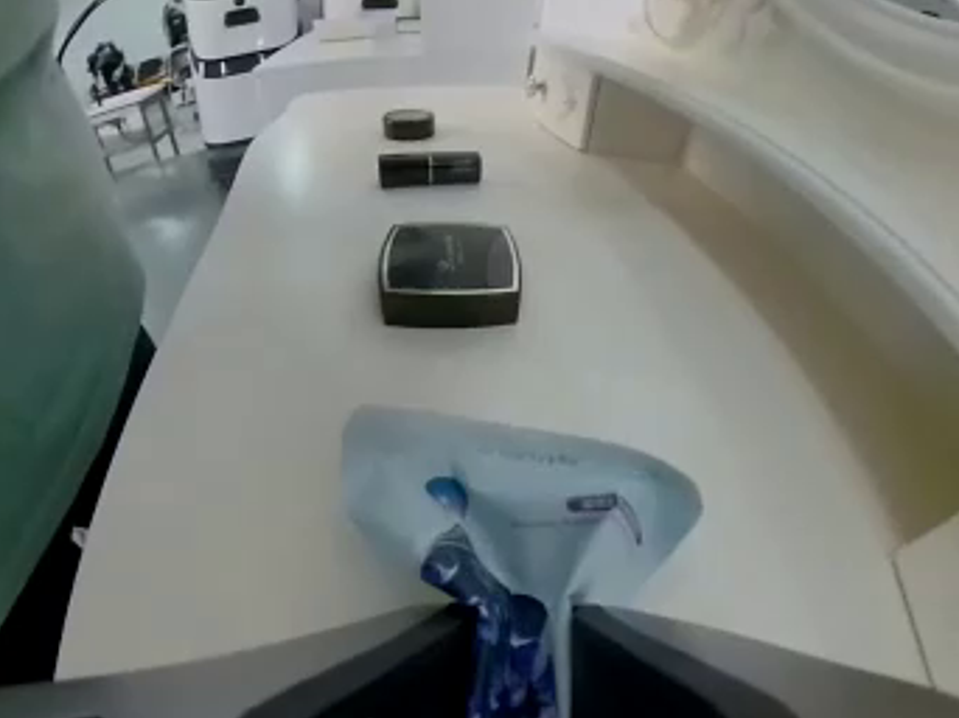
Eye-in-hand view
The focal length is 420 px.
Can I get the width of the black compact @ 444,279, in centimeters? 6.4
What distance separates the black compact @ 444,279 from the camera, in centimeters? 18.4
